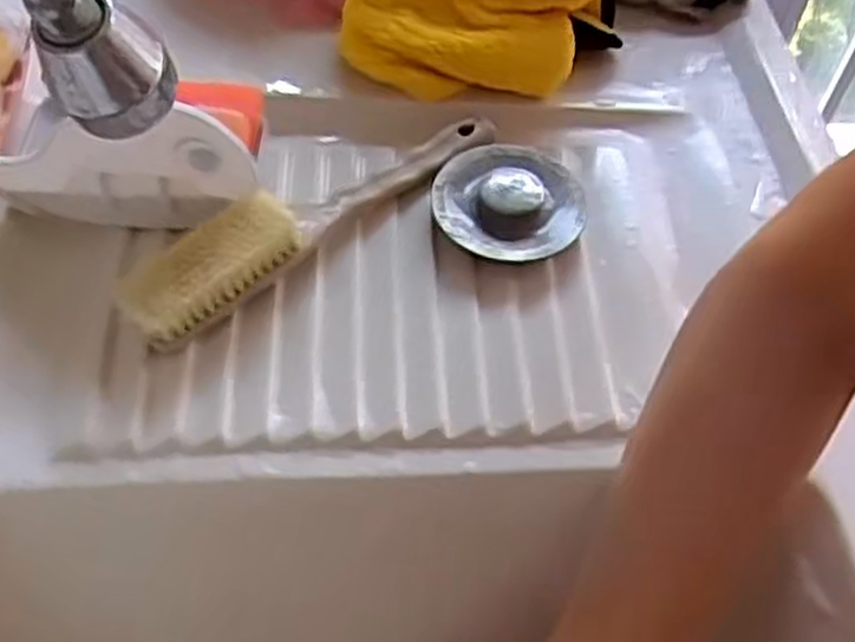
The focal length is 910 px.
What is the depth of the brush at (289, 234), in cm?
48.5
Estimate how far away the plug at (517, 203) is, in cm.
50.4
